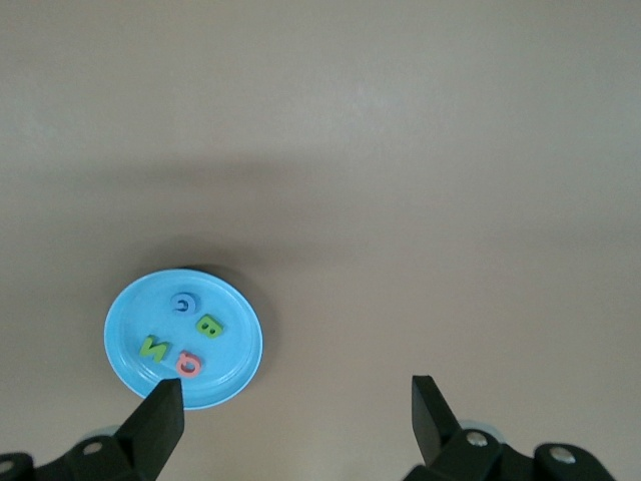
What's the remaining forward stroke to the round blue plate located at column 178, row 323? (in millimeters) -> 337 millimeters
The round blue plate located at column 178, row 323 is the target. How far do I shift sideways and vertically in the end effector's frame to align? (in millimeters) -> Left by 175 millimeters, then down by 86 millimeters
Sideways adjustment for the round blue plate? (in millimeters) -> Left by 175 millimeters
